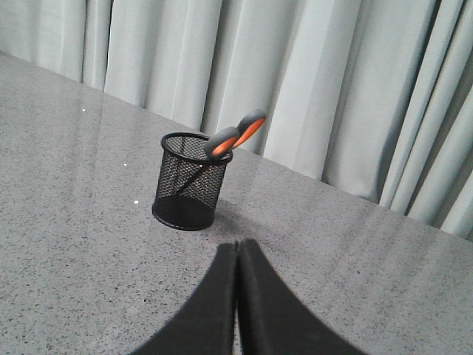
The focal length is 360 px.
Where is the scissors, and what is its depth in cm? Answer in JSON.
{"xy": [230, 137], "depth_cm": 37.5}
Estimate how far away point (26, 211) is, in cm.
40.2
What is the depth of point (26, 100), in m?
0.700
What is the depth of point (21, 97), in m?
0.705
